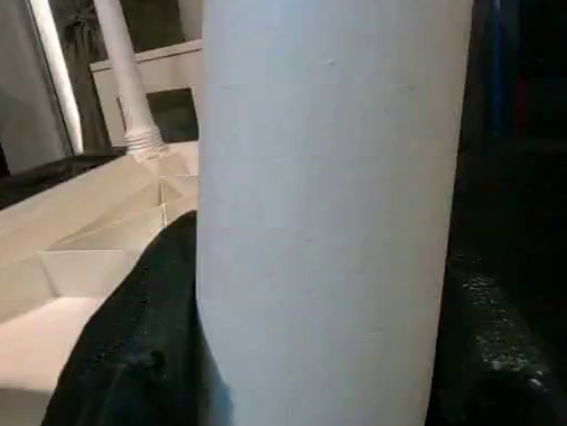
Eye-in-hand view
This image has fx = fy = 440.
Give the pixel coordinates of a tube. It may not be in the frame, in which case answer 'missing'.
(333,146)
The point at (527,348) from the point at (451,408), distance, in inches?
0.6 inches
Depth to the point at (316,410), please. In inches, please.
2.6 inches
